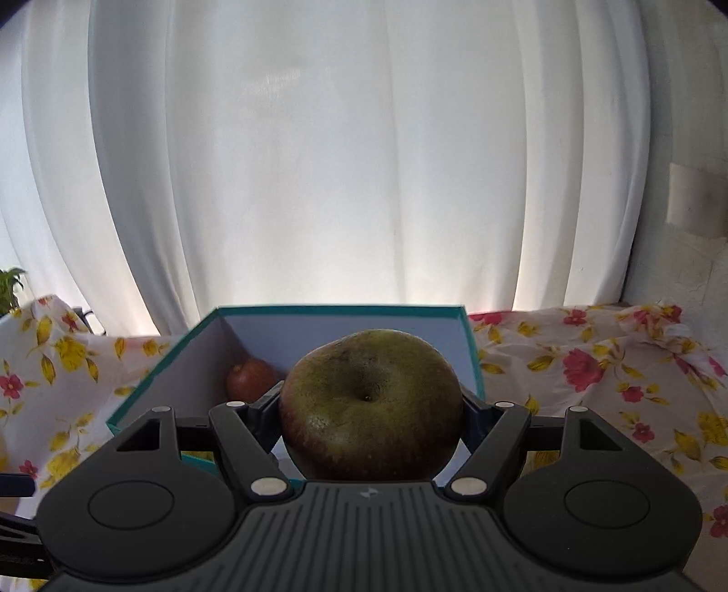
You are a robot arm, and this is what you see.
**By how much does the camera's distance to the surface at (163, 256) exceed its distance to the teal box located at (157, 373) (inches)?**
Approximately 6.6 inches

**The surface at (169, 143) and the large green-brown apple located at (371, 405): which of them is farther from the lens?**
The surface at (169, 143)

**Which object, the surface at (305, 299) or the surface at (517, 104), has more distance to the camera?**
The surface at (305, 299)

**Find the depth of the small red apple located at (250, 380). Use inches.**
Approximately 13.8 inches

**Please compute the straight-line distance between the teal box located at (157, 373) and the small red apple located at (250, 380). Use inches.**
Approximately 4.2 inches

